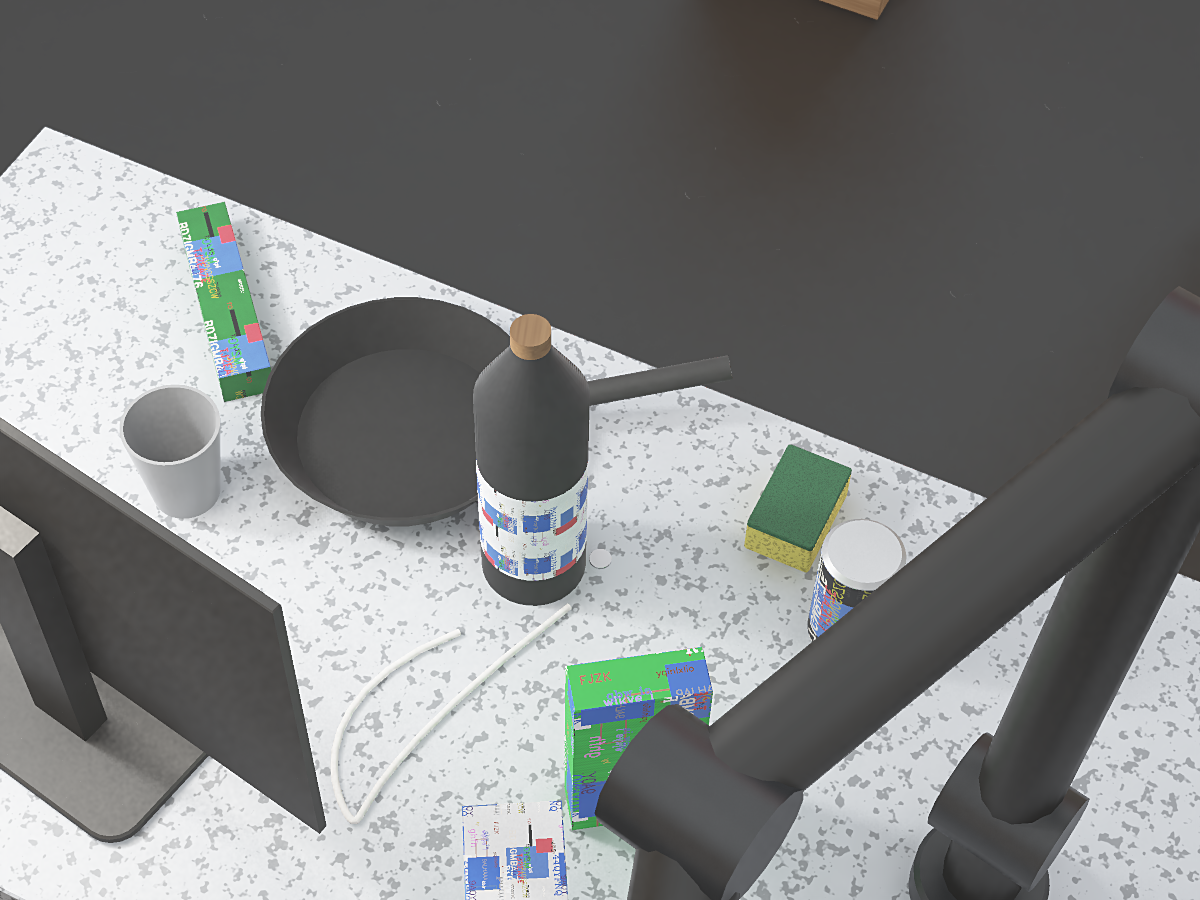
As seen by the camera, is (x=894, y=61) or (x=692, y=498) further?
(x=894, y=61)

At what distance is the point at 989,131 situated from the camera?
9.512 feet

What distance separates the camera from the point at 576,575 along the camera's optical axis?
1728 mm

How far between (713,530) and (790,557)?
74mm

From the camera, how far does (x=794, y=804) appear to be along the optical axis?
44.31 inches

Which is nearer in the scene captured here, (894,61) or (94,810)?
(94,810)

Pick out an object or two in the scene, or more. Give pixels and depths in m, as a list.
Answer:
- cup (171, 438): 1.777 m
- sponge (797, 508): 1.745 m

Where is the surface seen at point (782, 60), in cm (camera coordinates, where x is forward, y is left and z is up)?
(297.3, -26.0, 55.5)

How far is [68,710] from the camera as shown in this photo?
1.607 m

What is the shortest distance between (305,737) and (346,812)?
22.4 centimetres

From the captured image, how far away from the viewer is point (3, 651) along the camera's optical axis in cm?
168.6

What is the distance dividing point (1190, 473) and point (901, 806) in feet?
1.777

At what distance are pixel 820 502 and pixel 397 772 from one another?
1.369ft

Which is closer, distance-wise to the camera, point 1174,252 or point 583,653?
point 583,653

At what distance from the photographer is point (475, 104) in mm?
2911

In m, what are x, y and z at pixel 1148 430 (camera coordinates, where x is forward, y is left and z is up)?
(1.126, -0.296, 0.011)

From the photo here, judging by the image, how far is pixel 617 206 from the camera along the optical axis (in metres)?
2.806

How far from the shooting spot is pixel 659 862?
111.1 cm
